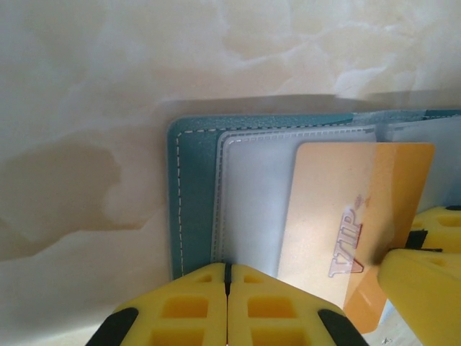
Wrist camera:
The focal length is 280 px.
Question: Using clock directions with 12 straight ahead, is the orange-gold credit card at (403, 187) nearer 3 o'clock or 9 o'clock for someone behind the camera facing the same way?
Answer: 3 o'clock

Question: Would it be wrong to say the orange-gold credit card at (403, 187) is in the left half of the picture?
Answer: yes

